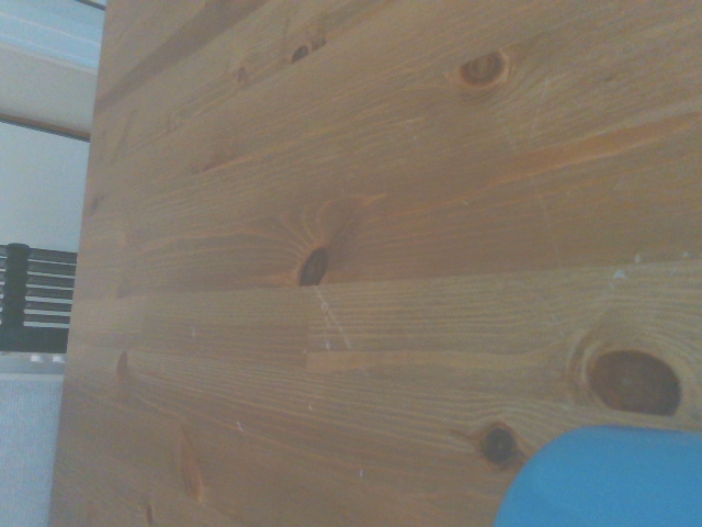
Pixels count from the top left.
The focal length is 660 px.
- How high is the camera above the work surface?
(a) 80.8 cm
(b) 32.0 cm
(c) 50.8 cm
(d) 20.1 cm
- (d)
